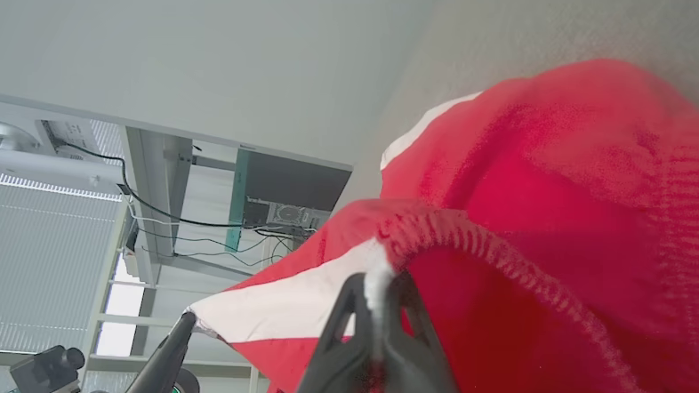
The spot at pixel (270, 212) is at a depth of 141.1 centimetres.
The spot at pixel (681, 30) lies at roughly 14.0 centimetres from the camera.
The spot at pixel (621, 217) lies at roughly 13.5 centimetres from the camera.
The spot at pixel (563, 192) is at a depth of 15.8 centimetres.
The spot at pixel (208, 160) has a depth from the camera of 167.1 centimetres.
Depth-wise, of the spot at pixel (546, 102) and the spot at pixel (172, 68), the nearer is the spot at pixel (546, 102).
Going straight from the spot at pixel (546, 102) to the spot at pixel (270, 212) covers 127.9 centimetres.
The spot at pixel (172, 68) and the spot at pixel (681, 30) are 80.3 centimetres apart.
